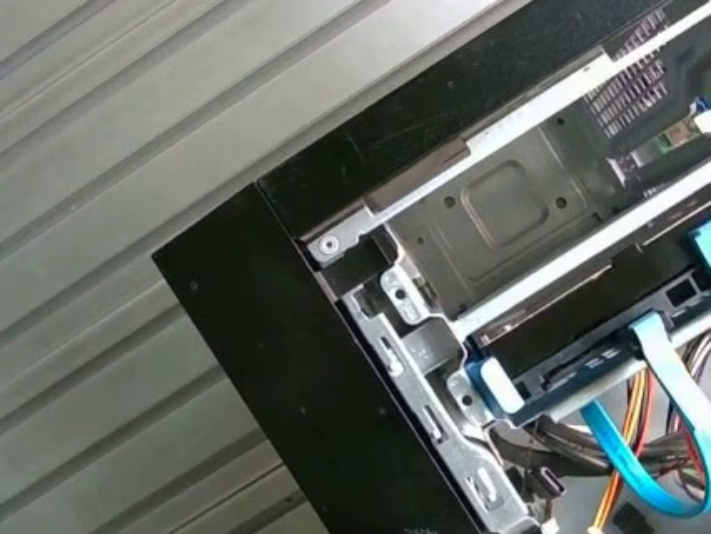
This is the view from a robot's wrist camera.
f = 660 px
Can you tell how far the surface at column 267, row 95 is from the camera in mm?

around 359 mm

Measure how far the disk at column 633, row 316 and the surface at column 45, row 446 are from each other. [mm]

around 327 mm

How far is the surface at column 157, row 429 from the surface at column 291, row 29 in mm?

around 227 mm

